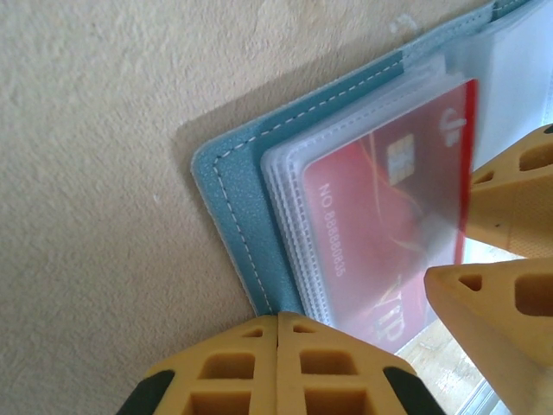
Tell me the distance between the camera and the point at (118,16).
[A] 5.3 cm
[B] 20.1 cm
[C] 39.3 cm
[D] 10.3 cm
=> A
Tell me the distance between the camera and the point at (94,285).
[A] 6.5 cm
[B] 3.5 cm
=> A
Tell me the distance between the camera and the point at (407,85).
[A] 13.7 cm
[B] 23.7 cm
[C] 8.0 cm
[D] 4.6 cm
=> C
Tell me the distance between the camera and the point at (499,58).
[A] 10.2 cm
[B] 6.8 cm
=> A
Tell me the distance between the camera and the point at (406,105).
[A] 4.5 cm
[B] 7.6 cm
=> B
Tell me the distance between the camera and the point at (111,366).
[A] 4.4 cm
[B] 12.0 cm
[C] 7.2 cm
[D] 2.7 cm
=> C
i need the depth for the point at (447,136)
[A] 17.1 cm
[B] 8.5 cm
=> B
